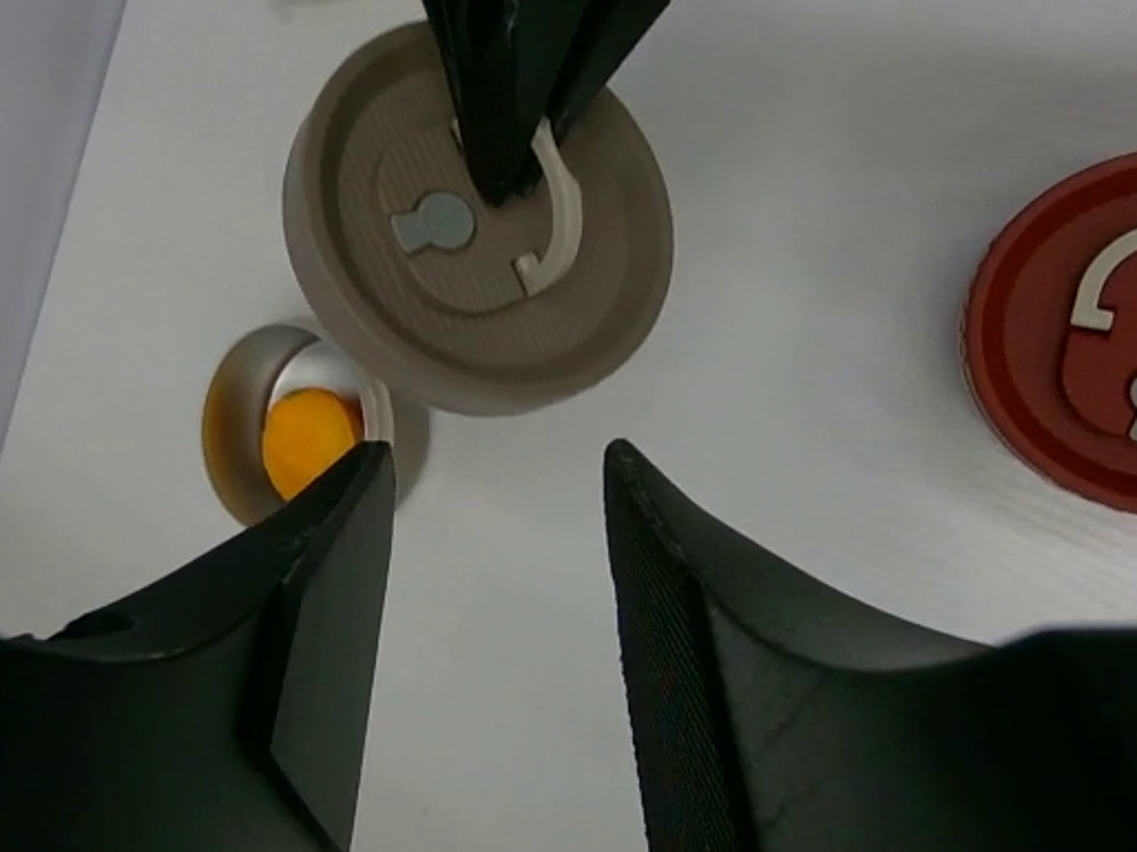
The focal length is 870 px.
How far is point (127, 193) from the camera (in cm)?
57.0
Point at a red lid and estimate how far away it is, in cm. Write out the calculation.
Location: (1073, 326)
Endpoints: (1072, 178), (1072, 490)
Size in the image = 490 − 178 = 312 px
Actual size ≈ 9.9 cm
Depth = focal length × actual size ÷ size in the image = 870 × 9.9 ÷ 312 = 27.6 cm
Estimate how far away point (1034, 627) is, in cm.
32.4
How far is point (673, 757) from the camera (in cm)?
8.8
